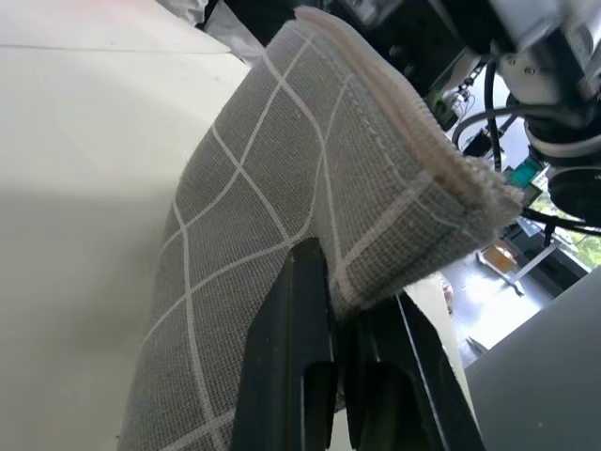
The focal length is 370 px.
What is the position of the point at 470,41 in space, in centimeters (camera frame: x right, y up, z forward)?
(7.6, 8.2, 16.1)

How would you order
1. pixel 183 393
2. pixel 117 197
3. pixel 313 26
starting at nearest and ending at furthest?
pixel 183 393
pixel 313 26
pixel 117 197

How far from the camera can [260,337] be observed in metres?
0.062

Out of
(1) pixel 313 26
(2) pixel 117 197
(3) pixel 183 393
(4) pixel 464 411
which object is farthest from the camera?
(2) pixel 117 197

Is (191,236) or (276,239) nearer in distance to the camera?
(276,239)

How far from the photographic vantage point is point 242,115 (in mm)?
153

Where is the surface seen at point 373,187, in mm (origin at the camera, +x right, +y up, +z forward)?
(13, 7, 67)

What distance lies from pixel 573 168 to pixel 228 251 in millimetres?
291

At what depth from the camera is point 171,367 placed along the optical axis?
0.336ft

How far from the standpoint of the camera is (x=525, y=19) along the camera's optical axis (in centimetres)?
15.6

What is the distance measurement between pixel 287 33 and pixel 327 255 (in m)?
0.107

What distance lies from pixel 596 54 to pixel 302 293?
0.799ft

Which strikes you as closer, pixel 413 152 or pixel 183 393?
pixel 413 152

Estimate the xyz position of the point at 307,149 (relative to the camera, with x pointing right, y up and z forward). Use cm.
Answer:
(0.3, 2.4, 11.4)

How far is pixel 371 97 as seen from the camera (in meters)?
0.079

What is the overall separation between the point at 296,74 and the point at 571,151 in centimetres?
24.6

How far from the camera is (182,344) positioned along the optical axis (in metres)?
0.105

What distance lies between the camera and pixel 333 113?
9.7 cm

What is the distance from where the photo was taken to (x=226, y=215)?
0.137m

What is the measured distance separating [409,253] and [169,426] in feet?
0.239

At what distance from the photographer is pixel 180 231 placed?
6.40 inches

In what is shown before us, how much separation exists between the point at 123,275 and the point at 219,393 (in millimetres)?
89

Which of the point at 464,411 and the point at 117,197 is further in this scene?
the point at 117,197
